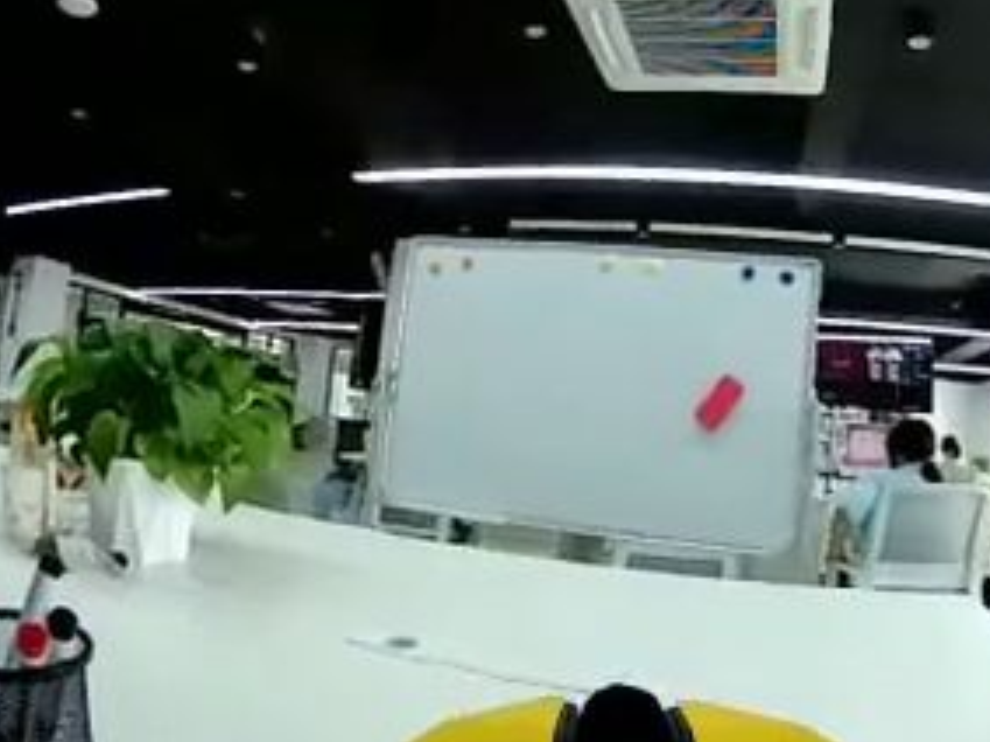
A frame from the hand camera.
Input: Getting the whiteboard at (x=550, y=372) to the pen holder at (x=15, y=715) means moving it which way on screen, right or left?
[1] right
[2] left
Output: 2
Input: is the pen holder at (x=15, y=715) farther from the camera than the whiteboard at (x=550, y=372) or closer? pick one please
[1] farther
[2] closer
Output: 2
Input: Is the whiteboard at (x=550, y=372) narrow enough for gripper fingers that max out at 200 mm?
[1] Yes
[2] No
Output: 2
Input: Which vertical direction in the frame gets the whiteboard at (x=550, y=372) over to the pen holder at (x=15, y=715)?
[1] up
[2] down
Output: 2
